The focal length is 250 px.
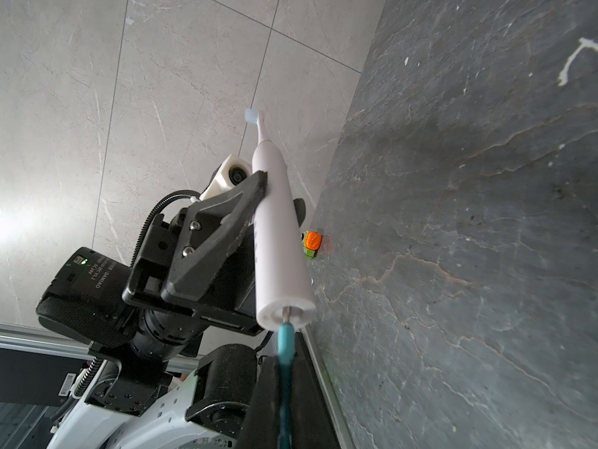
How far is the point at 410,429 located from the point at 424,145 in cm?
23.3

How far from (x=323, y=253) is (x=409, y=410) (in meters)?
0.249

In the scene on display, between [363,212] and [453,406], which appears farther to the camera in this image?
[363,212]

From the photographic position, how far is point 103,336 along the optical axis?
0.613 feet

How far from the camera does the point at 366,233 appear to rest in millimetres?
319

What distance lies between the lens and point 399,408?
21.1cm

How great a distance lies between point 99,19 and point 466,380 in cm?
68.2

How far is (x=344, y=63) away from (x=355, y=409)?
563 millimetres

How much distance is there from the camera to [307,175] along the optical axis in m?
0.586

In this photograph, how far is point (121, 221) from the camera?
1.723 feet

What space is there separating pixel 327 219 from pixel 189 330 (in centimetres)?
31.3

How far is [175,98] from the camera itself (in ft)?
1.595

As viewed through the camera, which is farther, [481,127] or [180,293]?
[481,127]

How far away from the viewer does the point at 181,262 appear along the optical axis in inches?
5.74

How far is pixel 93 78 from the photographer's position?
0.450 metres

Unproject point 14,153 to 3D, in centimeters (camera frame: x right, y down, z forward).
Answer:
(-54.2, -12.6, 45.4)

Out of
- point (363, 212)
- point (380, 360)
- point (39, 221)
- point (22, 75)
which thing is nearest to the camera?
point (380, 360)

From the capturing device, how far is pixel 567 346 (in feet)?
0.425

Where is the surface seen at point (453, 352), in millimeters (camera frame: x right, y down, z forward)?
(106, 83, 180)

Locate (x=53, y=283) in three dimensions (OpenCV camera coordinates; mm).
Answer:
(-179, 40, 175)

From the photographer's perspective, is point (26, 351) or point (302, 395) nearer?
point (302, 395)

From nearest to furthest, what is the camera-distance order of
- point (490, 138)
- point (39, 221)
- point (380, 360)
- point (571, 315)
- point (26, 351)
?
point (571, 315)
point (490, 138)
point (380, 360)
point (39, 221)
point (26, 351)

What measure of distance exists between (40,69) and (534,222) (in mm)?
709
